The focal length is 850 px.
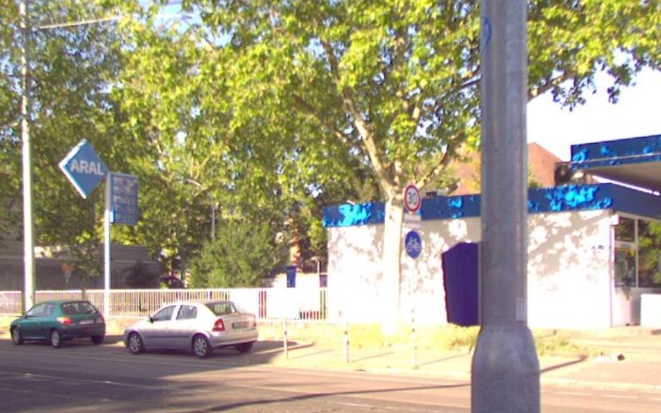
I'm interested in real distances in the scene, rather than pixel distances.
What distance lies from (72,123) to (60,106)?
2534 millimetres

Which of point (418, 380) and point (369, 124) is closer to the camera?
point (418, 380)

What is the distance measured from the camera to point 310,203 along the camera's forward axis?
59260 millimetres

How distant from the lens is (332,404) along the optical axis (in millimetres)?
10523

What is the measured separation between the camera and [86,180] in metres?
30.4

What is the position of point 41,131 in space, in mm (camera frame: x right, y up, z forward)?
(-13324, 3355, 38739)

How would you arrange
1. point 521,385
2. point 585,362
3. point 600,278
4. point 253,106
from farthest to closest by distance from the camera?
point 600,278, point 253,106, point 585,362, point 521,385

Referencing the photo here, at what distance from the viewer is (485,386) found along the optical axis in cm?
1440

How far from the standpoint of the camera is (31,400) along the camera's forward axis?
10741 millimetres

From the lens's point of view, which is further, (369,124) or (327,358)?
(369,124)

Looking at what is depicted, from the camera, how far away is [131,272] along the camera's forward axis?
178 feet

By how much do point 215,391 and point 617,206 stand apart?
15175mm

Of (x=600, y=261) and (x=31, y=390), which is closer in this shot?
(x=31, y=390)

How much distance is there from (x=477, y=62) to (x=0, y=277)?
51119 mm

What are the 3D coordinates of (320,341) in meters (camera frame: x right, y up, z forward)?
(-0.28, -3.50, 22.37)

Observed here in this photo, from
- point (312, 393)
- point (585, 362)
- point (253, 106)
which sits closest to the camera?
point (312, 393)

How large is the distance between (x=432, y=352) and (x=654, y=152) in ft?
25.9

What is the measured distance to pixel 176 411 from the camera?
9639mm

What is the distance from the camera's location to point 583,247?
23657mm

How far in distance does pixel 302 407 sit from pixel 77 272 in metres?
44.1

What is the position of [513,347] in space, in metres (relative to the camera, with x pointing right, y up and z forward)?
(4.07, -3.10, 19.16)

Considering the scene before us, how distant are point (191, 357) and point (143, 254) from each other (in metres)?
37.5

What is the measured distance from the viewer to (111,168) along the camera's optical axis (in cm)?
3625
